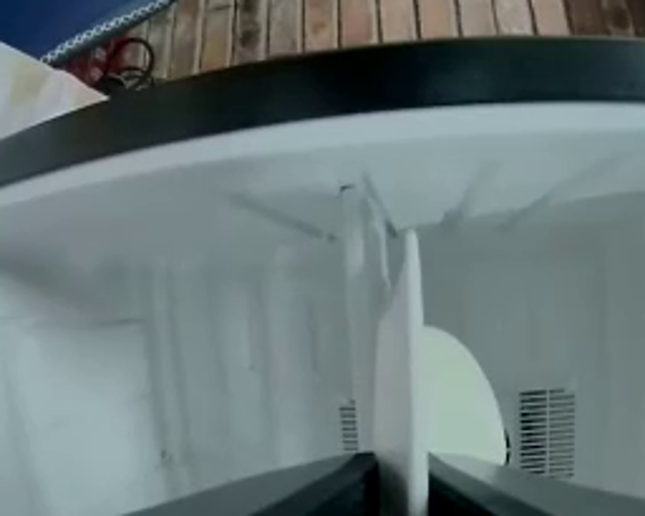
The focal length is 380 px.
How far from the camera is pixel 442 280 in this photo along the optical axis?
281 mm

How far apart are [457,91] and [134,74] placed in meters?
0.524

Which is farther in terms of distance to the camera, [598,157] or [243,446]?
[243,446]

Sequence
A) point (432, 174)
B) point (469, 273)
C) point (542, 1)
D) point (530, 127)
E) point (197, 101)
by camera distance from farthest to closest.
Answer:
1. point (542, 1)
2. point (469, 273)
3. point (432, 174)
4. point (197, 101)
5. point (530, 127)

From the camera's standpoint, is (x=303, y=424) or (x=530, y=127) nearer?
(x=530, y=127)

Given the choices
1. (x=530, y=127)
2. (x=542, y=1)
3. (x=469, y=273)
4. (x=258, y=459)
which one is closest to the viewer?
(x=530, y=127)

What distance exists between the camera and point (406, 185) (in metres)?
0.139

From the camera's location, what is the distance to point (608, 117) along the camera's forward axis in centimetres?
7.9

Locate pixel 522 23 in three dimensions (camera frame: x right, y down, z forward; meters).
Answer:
(0.279, -0.349, 0.456)

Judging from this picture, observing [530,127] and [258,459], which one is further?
[258,459]

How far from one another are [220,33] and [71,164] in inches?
22.39

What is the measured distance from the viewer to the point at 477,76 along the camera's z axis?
87mm

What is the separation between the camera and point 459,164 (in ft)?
0.373

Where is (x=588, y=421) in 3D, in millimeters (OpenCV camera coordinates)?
(210, 134, 243)

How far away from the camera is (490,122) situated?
88 mm

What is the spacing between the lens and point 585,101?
79 millimetres

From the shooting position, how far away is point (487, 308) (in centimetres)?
27.1

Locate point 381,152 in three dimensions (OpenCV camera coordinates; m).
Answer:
(0.016, -0.030, 0.103)

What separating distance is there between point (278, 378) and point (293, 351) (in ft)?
0.090

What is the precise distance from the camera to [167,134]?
10.9cm

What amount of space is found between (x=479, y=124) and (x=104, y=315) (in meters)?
0.283

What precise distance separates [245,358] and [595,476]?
1.036 feet

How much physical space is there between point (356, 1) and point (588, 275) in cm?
51.2
